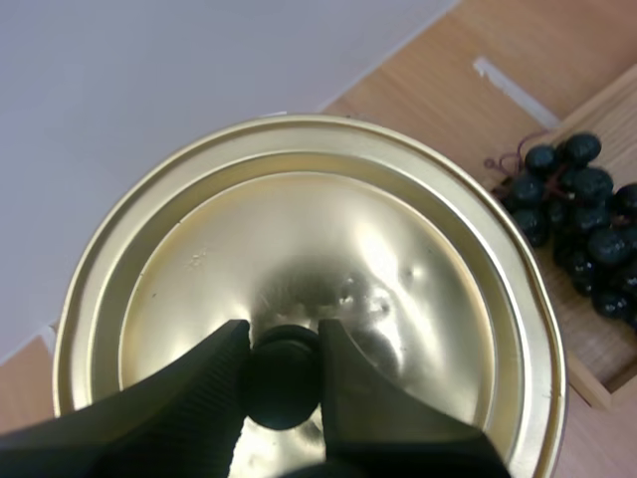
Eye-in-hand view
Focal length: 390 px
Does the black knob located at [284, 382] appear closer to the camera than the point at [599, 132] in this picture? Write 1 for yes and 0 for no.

1

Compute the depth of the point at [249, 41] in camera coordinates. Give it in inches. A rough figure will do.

Looks like 13 in.

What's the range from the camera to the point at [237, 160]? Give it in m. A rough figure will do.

It's about 0.14 m away.

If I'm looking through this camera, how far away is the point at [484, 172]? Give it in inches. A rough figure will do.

That's 12 in.

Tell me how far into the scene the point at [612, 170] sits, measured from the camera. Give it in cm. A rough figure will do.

The camera is 28 cm from the point at [612, 170].

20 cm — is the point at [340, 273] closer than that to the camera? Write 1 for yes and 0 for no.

1

